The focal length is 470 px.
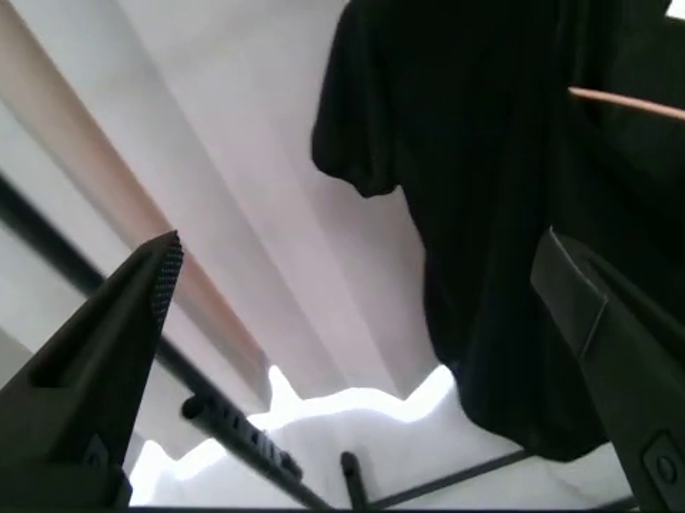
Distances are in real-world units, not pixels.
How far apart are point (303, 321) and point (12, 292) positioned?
1.877 ft

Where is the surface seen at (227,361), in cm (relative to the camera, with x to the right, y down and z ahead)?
(-26.9, 24.6, 107.3)

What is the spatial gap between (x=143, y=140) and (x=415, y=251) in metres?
0.56

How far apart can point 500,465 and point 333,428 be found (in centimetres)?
39.5

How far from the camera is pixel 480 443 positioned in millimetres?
1065

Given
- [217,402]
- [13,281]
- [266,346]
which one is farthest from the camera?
[266,346]

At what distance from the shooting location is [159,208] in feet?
2.58

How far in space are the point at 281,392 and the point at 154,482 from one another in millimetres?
393

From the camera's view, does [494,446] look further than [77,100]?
Yes

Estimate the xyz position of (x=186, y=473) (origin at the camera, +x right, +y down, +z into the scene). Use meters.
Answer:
(-0.400, 0.558, 1.163)

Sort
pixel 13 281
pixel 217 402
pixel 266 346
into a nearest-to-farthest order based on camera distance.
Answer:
pixel 217 402, pixel 13 281, pixel 266 346

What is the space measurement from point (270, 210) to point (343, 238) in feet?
0.52

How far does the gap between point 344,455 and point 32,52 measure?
3.304 ft

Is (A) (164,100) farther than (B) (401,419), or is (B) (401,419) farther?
(B) (401,419)

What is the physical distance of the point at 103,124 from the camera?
661mm

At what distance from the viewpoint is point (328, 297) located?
1.01 meters

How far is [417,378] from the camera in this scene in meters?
1.18

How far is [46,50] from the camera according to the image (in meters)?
0.57

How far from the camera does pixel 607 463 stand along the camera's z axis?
3.194 ft

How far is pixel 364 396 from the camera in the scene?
3.945ft

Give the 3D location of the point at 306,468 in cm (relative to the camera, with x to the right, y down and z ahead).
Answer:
(-9.0, 51.9, 112.8)

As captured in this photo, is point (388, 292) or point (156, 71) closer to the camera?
point (156, 71)

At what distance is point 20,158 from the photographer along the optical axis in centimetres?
65.3
